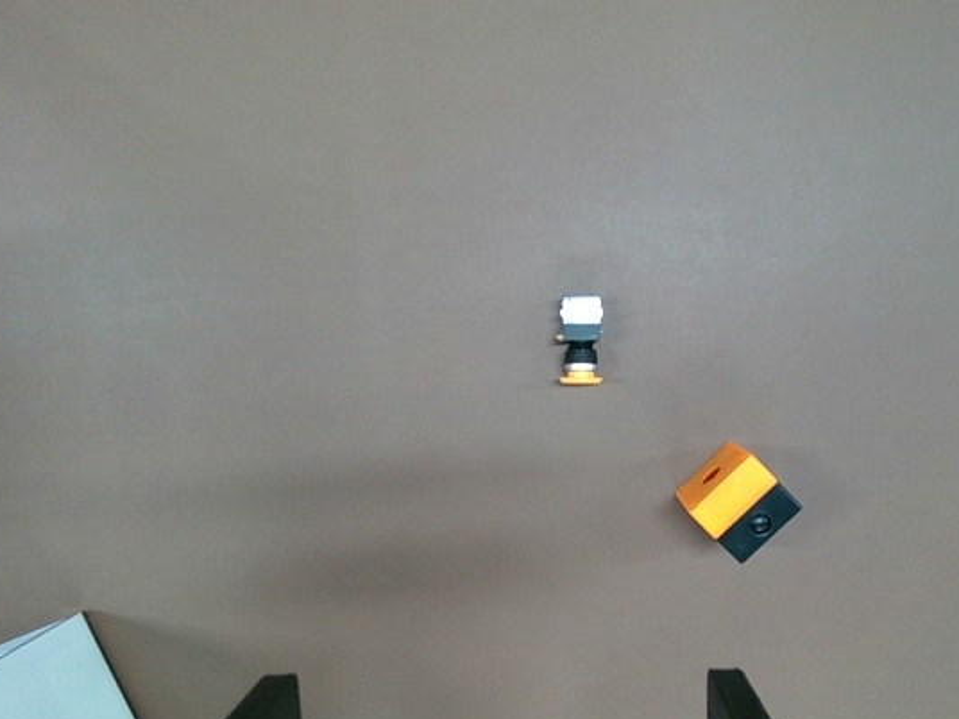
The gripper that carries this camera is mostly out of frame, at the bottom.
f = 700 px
The gap from the gripper tips to the cube at 734,498 is around 44.1 centimetres.
